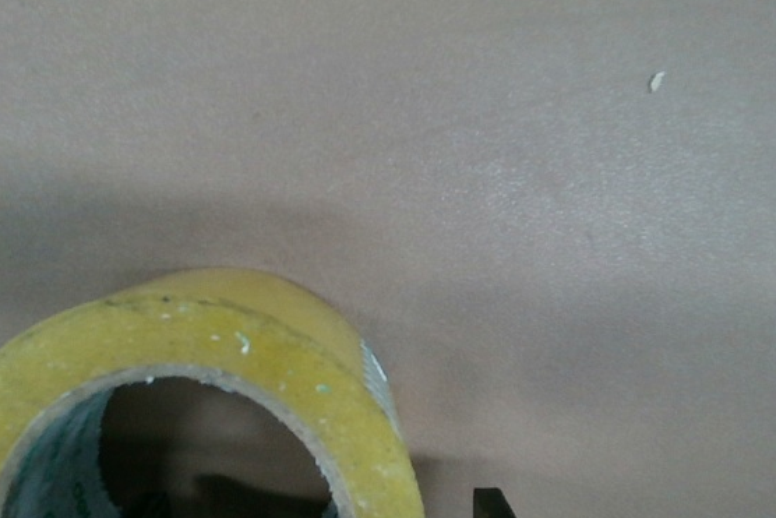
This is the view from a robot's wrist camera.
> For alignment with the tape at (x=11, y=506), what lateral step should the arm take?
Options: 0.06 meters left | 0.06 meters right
0.06 meters left
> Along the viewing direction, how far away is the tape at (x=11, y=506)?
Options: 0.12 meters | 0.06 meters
0.12 meters
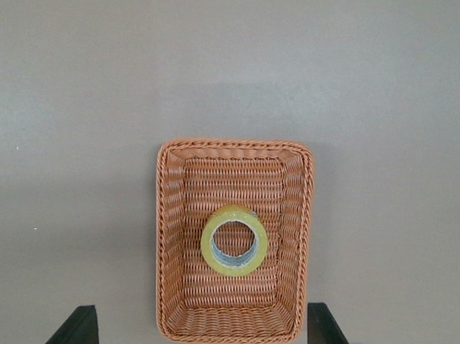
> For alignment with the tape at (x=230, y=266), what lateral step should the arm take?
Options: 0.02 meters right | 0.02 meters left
0.02 meters right
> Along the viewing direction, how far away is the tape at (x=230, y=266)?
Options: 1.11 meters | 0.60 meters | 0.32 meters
0.60 meters
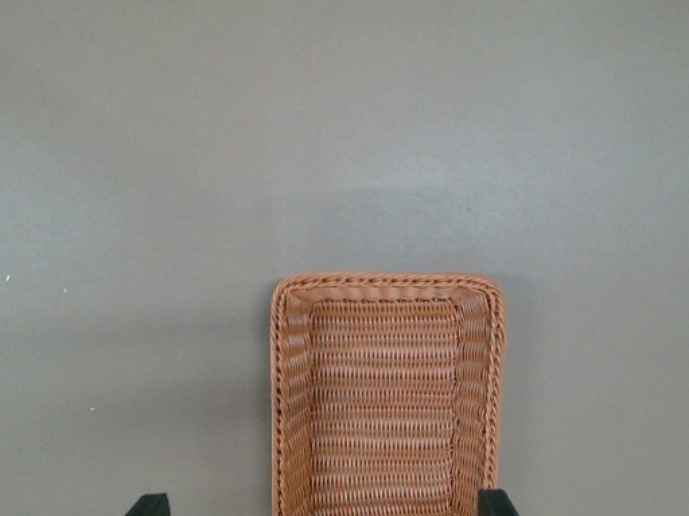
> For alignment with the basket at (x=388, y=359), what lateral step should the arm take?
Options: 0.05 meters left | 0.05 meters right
0.05 meters right
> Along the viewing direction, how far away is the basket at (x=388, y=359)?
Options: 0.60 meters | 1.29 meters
0.60 meters
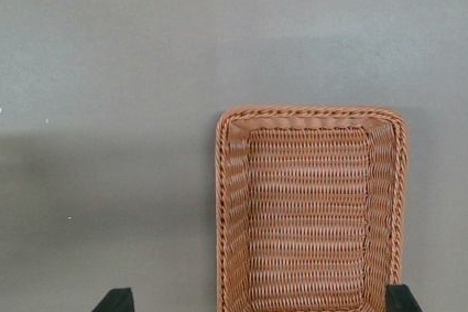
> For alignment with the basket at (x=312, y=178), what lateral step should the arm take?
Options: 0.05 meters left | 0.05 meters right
0.05 meters right
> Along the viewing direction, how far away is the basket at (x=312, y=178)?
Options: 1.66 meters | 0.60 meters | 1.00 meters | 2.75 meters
0.60 meters
